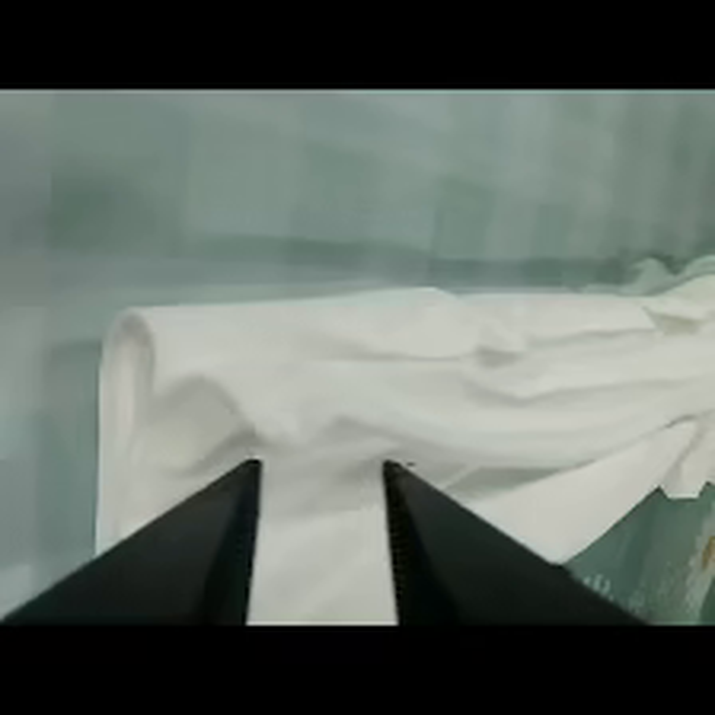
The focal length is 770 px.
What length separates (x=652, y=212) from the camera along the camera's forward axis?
44.7 centimetres

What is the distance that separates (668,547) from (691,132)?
1.054 feet

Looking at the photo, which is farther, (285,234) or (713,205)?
(713,205)

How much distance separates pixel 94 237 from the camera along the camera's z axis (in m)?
0.195

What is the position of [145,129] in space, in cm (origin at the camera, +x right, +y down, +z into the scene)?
(-4.9, -6.3, 20.0)

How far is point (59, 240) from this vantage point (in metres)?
0.188

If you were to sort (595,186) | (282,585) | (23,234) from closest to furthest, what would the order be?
(23,234)
(282,585)
(595,186)

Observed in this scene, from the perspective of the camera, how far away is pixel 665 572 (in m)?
0.611

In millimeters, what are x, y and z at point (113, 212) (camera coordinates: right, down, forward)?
(-57, -41, 197)

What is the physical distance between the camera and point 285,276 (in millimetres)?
244

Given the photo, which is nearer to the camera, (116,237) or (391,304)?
(116,237)

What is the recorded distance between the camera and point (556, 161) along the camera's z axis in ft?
1.168

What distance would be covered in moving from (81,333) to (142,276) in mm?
23

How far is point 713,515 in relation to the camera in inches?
26.72

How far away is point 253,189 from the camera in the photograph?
22.9 cm

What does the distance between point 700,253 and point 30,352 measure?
0.472m

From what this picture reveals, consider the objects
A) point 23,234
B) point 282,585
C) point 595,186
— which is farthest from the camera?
point 595,186

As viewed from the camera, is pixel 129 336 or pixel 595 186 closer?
pixel 129 336

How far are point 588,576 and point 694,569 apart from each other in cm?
23.6

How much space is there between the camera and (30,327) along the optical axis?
0.187m

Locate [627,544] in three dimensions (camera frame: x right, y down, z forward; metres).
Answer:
(0.205, 0.122, 0.534)

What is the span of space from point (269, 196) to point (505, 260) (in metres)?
0.141

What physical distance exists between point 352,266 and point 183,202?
0.072 metres
